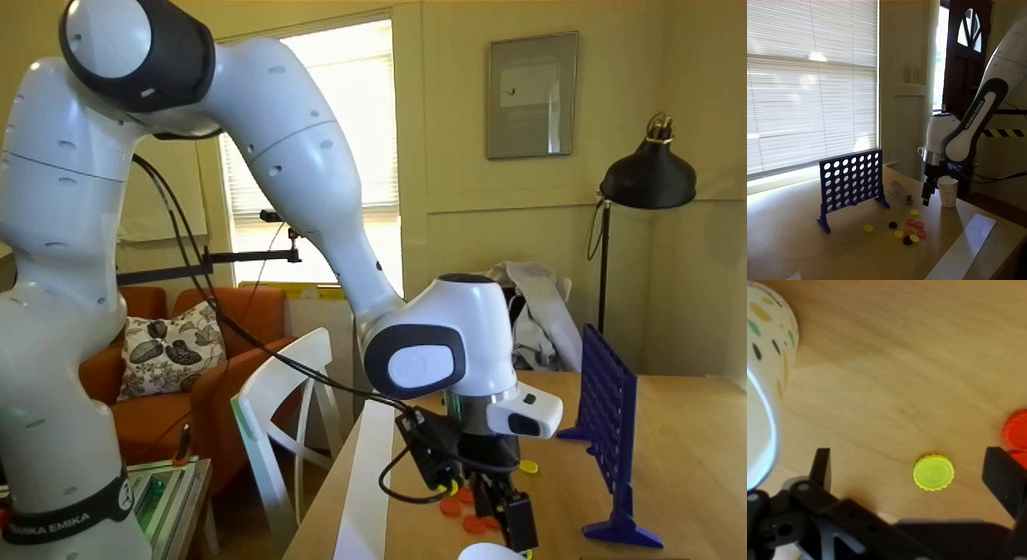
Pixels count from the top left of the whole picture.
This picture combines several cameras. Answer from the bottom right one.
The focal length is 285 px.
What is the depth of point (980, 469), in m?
0.229
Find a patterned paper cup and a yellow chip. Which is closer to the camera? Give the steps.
Patterned paper cup: pixel (783, 346), depth ≈ 13.8 cm
Yellow chip: pixel (933, 472), depth ≈ 22.6 cm
Compare the depths: 13.8 < 22.6
Answer: patterned paper cup
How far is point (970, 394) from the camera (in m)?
0.202
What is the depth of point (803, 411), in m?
0.217
